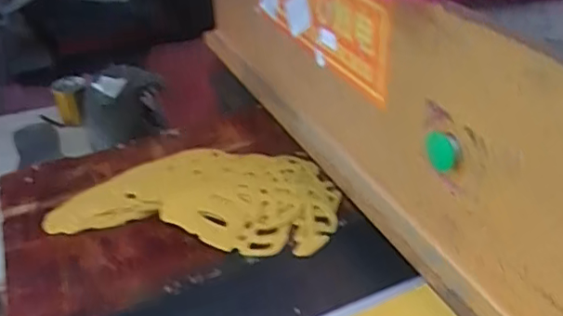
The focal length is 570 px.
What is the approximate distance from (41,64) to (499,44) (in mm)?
2136

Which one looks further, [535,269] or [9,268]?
[9,268]

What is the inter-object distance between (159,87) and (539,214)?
924 mm

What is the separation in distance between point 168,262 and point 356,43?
0.36 m

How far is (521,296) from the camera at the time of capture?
0.52m

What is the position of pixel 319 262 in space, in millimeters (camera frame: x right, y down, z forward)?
(46, 129, 705)

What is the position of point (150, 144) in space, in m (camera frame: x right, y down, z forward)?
(-0.213, -0.022, 0.935)

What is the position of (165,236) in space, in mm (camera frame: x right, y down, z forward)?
(-153, 104, 758)

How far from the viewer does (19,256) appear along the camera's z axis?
0.77 metres

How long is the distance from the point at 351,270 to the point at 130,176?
1.192 ft

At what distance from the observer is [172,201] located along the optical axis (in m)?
0.78

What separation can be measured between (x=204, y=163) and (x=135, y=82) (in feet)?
1.02

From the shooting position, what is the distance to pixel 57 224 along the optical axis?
0.81 metres

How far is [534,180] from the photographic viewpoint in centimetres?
47.3

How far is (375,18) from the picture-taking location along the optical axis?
1.998 feet

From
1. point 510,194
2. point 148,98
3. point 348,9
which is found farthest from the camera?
point 148,98

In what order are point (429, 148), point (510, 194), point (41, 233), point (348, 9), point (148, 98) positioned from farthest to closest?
point (148, 98) → point (41, 233) → point (348, 9) → point (429, 148) → point (510, 194)

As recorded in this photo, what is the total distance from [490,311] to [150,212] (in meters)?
0.46

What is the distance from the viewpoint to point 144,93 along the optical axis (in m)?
1.16

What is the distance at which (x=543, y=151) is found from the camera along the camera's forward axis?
0.45 meters

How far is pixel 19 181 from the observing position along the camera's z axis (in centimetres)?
93.2

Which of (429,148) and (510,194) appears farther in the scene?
(429,148)

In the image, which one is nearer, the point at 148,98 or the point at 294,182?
the point at 294,182
